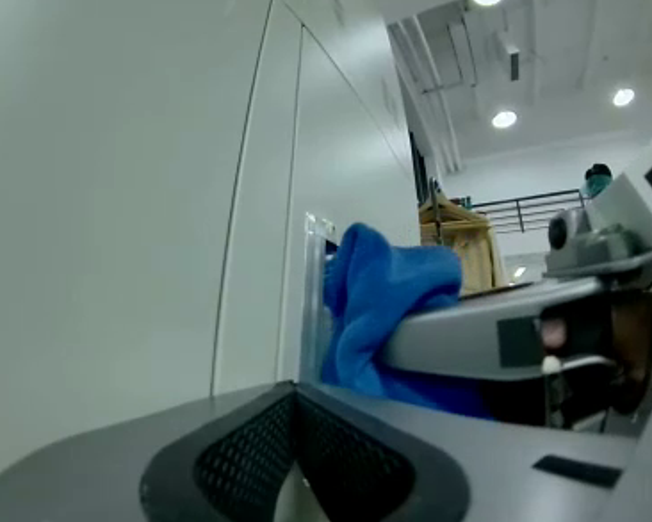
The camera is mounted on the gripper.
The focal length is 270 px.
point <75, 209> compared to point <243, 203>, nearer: Point <75, 209>
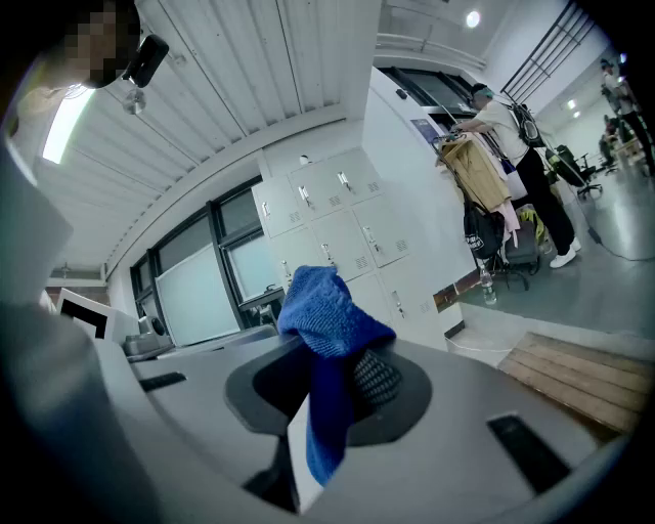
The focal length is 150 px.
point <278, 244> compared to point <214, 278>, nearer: Point <278, 244>
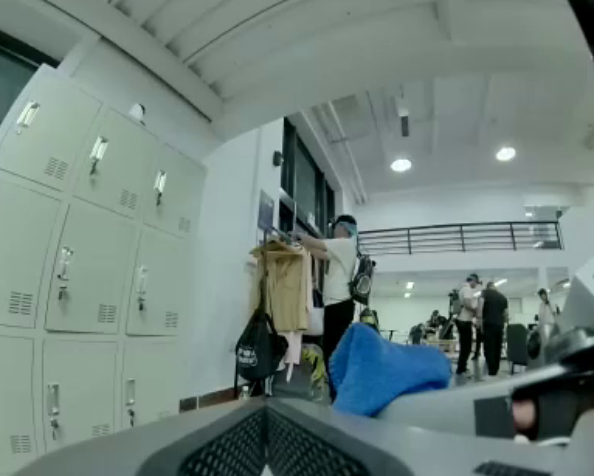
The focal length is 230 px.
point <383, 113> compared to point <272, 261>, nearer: Point <272, 261>
